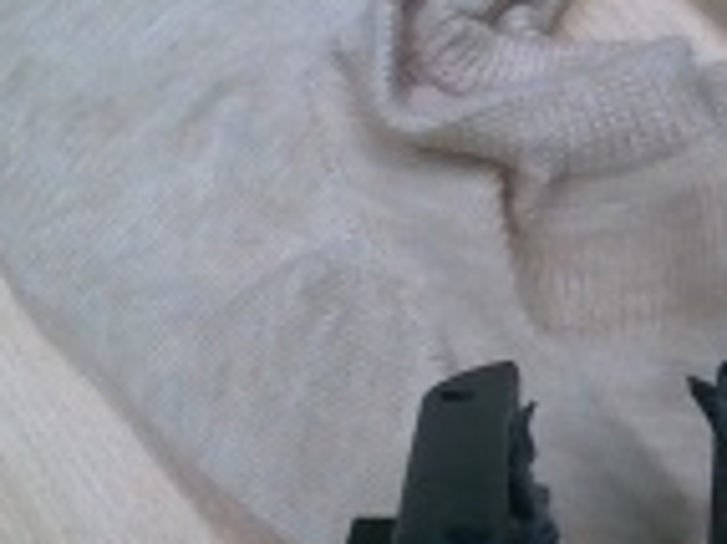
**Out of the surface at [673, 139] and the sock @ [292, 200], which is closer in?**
the surface at [673, 139]

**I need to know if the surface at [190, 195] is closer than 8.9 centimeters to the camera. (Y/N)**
N

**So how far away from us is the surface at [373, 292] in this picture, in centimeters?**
~15 centimeters

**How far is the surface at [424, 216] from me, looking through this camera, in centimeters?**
~14 centimeters

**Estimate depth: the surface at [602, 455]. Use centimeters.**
~11 centimeters

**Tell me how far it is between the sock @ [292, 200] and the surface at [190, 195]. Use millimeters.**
~15 millimeters

